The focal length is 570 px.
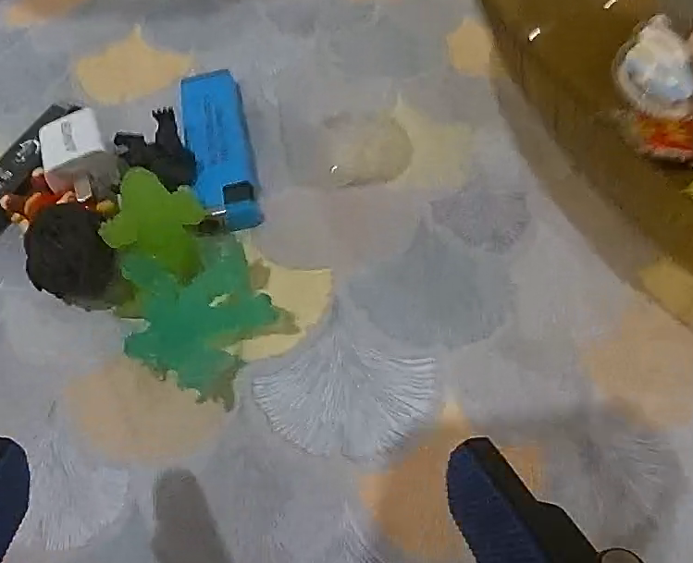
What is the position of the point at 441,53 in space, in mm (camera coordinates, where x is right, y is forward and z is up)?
(49, 255, 107)

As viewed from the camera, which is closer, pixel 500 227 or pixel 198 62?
pixel 500 227

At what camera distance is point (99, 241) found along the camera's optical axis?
176 mm

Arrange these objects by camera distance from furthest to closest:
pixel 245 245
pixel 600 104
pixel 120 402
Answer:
pixel 600 104
pixel 245 245
pixel 120 402

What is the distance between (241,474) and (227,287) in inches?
2.26

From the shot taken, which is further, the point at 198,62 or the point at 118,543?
the point at 198,62

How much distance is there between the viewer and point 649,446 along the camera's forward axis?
16.2 cm

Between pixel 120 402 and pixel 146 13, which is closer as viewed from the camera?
pixel 120 402

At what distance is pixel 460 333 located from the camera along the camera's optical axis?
0.602ft

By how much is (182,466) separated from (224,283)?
0.191 ft

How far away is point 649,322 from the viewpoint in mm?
184

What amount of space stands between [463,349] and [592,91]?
14.3 centimetres

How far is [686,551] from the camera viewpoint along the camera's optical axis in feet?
0.47

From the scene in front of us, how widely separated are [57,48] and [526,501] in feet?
0.94

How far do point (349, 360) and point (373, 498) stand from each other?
4.4cm

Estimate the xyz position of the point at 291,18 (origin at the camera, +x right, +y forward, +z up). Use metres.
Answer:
(-0.023, 0.270, 0.135)

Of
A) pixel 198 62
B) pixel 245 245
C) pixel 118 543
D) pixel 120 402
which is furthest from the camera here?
pixel 198 62

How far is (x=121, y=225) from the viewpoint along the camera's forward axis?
172 mm

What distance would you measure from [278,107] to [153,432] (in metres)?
0.14

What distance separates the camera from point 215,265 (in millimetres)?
177

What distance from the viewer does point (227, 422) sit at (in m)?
0.17

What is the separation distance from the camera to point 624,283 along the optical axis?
19.2 cm

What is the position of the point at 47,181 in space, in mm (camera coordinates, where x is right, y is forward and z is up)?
(-113, 194, 39)
